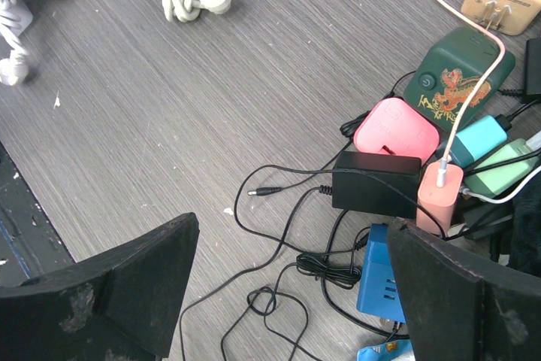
With the gripper not moving, is it right or left that the black adapter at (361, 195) must go in the image to align with it?
Left.
quick one: does the blue power strip have to move left or right to line up with the gripper?
Left.
Which direction in the image, down or up, should the black adapter be moved toward the blue power strip?
Down.
